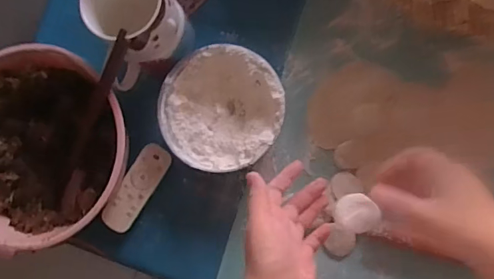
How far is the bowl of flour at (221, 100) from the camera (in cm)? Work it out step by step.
Edges: (156, 108), (285, 108)
True size across the line of sight ≈ 14.7 cm
Apparent size = 285 - 156 = 129 px
Focal length ≈ 440 px
Depth = focal length × true size / apparent size = 440 × 14.7 / 129 = 50.1 cm
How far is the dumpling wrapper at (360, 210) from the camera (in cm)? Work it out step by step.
Edges: (333, 213), (381, 214)
True size across the line of sight ≈ 4.5 cm
Apparent size = √((381 - 333)² + (214 - 213)²) = 48 px
Depth = focal length × true size / apparent size = 440 × 4.5 / 48 = 41.2 cm
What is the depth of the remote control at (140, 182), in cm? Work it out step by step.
Edges: (163, 147), (110, 229)
True size across the line of sight ≈ 11.3 cm
Apparent size = √((163 - 110)² + (229 - 147)²) = 98 px
Depth = focal length × true size / apparent size = 440 × 11.3 / 98 = 50.7 cm
